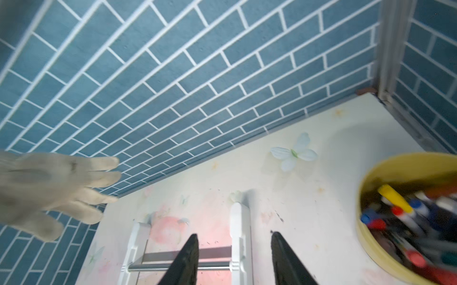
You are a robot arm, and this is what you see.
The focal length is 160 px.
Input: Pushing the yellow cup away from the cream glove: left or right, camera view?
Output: Right.
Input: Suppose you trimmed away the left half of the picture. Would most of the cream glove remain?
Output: No.
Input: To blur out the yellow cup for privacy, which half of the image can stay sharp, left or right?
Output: Left.
